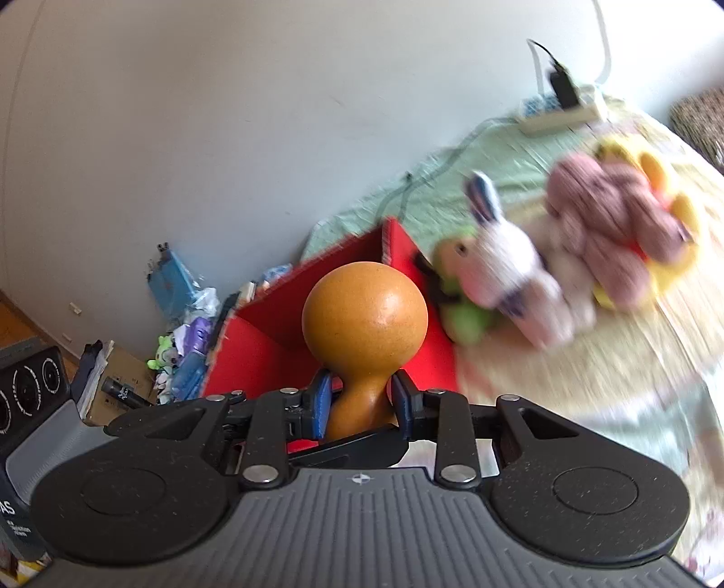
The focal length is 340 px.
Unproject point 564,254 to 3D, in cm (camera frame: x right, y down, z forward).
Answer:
(17.2, -3.3, 25.2)

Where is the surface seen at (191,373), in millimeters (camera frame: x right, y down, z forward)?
(-466, 219, 813)

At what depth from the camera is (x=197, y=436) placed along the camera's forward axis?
0.213 feet

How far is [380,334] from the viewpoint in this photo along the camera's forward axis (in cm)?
11.9

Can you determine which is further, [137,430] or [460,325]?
[460,325]

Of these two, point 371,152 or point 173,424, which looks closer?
point 173,424

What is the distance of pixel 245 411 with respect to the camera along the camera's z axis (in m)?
0.086

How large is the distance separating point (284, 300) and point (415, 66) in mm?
523

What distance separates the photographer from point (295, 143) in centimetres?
71.3

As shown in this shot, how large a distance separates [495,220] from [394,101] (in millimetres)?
481

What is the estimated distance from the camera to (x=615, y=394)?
0.699 ft

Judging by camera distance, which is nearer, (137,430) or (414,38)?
(137,430)

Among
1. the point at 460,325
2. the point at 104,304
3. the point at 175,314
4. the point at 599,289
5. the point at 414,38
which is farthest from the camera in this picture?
the point at 104,304

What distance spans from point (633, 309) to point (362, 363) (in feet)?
0.918

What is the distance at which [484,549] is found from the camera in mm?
38

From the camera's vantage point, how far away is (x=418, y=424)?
0.093 metres

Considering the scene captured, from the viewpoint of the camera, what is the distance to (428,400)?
0.322 feet

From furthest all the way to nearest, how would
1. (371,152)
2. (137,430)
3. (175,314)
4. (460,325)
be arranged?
(175,314)
(371,152)
(460,325)
(137,430)

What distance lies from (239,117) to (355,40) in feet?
1.049

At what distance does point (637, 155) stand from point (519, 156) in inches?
11.96

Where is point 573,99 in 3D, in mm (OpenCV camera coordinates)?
(341, -315, 403)

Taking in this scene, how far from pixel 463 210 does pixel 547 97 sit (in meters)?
0.307

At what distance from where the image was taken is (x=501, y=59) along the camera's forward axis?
0.522m
